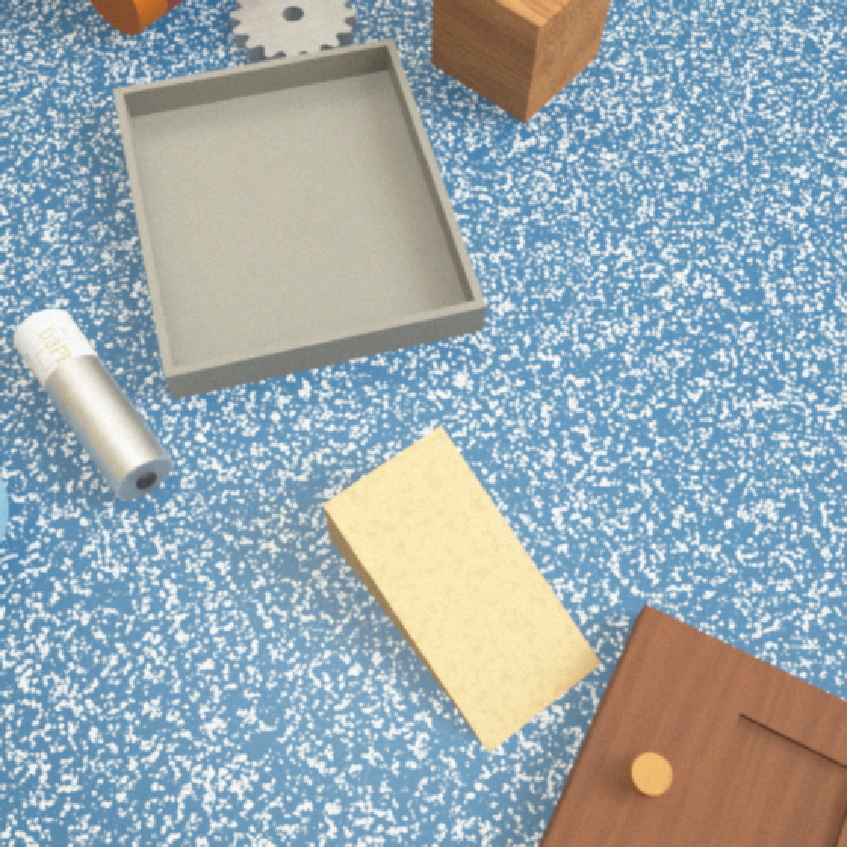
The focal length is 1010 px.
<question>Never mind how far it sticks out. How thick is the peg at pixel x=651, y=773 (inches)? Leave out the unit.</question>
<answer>0.4</answer>
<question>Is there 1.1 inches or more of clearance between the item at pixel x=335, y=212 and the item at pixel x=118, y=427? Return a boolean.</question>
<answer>False</answer>
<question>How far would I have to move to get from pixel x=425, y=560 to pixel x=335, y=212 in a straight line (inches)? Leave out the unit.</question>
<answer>5.8</answer>
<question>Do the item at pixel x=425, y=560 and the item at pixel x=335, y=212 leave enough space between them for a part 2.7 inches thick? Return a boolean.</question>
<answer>False</answer>
